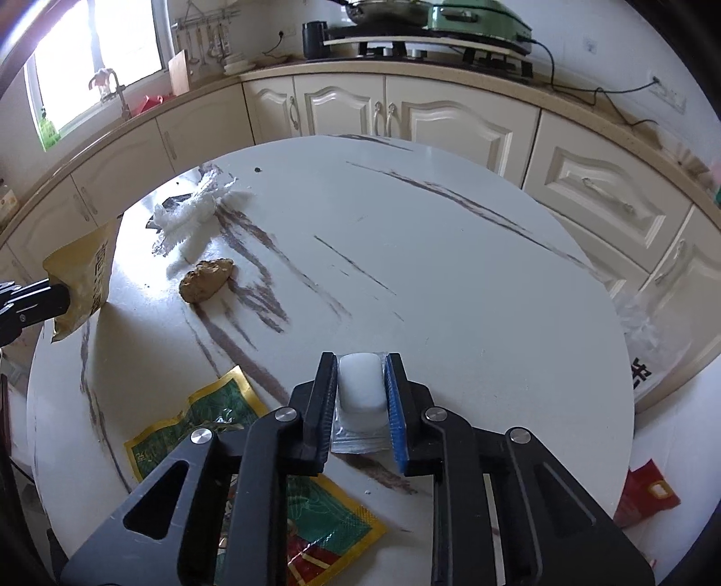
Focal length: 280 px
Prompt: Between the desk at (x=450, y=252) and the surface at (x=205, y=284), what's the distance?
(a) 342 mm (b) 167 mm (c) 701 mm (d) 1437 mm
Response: b

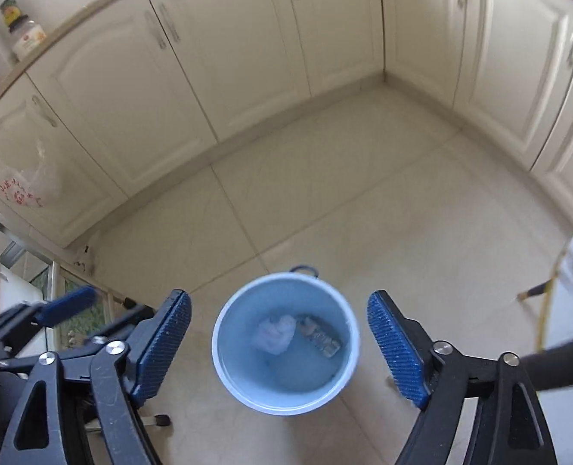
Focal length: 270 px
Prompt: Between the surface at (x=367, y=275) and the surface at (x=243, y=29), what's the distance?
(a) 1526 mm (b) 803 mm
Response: b

